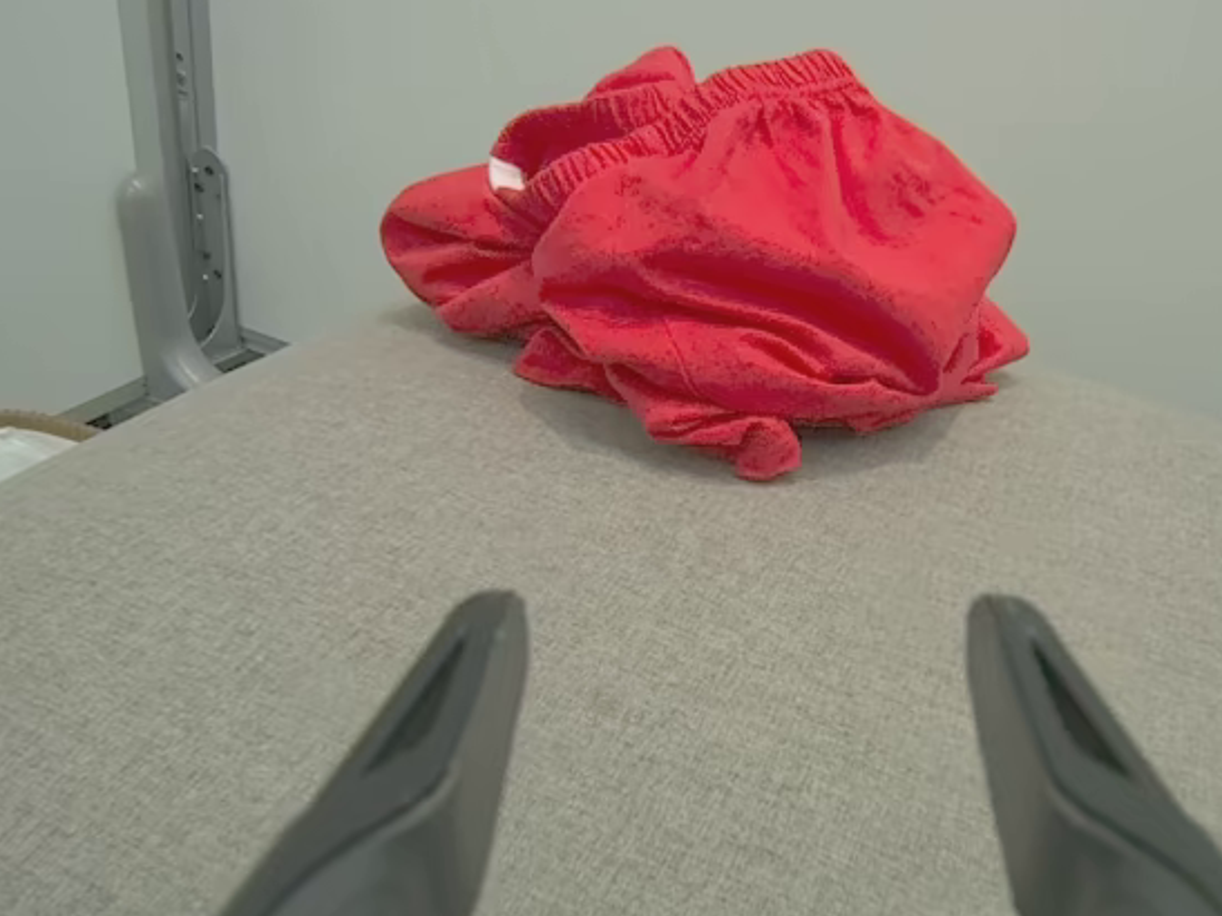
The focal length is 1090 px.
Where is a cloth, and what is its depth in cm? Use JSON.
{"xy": [758, 240], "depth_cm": 32.9}
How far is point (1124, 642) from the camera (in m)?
0.31
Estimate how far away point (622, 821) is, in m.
0.24
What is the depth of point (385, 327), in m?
0.43
